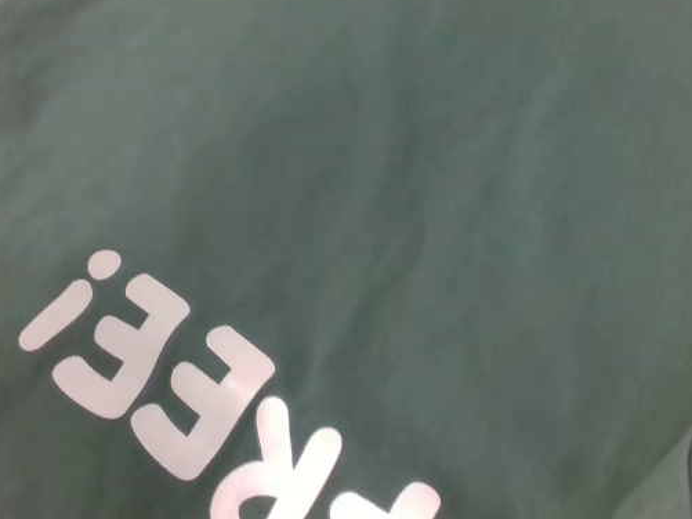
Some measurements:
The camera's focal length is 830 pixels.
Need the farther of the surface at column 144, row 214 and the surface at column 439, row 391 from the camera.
the surface at column 144, row 214

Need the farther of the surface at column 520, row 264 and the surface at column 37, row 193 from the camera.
the surface at column 37, row 193

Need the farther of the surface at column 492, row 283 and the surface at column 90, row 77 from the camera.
the surface at column 90, row 77

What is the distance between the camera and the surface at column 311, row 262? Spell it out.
thirty-three centimetres

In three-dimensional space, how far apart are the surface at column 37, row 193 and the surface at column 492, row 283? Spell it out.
twenty centimetres

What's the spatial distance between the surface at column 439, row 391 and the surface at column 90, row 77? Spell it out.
twenty-three centimetres

